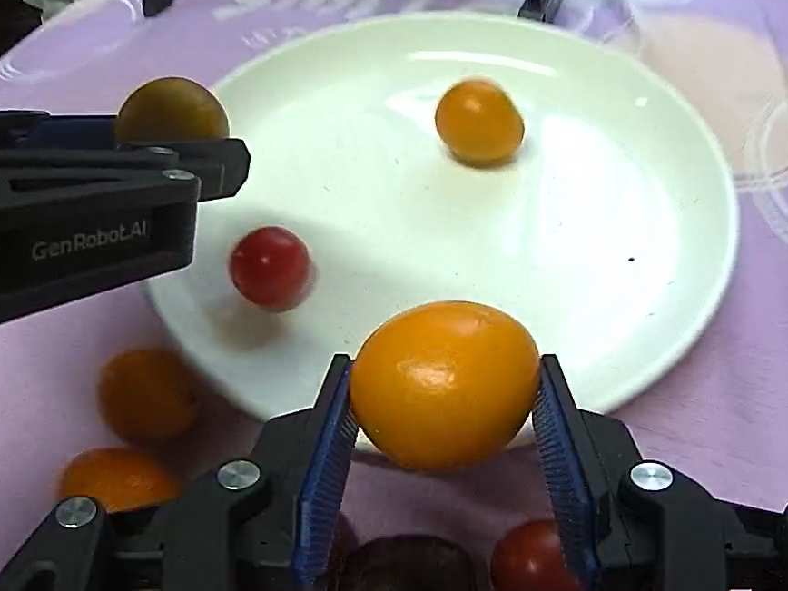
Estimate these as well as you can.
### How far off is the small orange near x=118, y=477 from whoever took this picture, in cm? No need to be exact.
Roughly 14 centimeters.

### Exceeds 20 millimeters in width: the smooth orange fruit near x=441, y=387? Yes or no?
Yes.

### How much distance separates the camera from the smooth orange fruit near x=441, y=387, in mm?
Roughly 97 millimeters.

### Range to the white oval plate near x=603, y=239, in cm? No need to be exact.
Roughly 23 centimeters.

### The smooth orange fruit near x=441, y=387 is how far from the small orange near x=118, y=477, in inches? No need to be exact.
Roughly 5 inches.

